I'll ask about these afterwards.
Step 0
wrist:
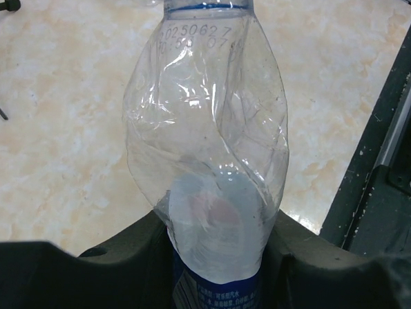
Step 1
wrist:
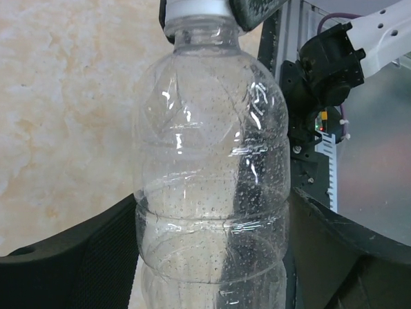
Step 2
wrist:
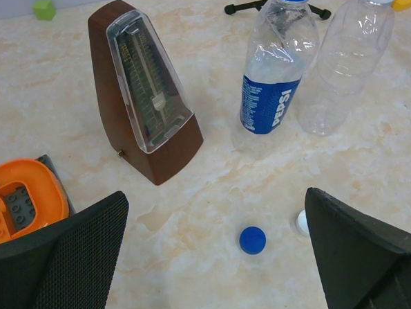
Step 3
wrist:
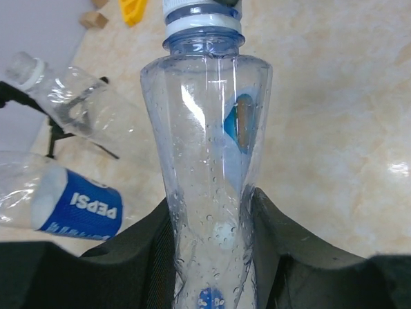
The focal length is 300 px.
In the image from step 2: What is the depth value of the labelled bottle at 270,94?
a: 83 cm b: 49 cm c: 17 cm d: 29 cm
d
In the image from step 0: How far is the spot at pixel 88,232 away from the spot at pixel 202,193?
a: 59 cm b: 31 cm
b
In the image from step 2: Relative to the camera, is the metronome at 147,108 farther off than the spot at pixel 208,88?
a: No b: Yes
a
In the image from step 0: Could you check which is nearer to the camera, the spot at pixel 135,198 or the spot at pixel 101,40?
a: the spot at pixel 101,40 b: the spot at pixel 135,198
b
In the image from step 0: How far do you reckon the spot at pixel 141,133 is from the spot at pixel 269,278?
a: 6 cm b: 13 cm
a
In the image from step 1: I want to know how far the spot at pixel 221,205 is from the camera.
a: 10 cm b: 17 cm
a
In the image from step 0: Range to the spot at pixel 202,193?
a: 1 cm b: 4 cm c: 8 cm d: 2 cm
c
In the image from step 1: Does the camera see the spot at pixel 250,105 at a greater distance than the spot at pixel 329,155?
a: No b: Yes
a
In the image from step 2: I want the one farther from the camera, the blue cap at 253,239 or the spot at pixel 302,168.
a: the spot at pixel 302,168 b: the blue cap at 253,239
a
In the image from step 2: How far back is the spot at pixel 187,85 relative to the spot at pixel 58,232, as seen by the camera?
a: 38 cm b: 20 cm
a
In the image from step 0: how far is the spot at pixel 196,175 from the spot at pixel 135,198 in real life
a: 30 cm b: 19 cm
a
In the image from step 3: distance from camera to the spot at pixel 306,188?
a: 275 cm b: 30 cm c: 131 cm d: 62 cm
b
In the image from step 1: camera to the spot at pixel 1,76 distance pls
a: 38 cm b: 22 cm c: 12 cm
a
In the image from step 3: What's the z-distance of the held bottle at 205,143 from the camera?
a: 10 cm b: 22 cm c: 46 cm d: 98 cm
a
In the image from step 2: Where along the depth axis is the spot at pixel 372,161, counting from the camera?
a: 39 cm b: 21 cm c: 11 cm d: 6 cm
a
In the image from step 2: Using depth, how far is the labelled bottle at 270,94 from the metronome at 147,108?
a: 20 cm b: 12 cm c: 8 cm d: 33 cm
b
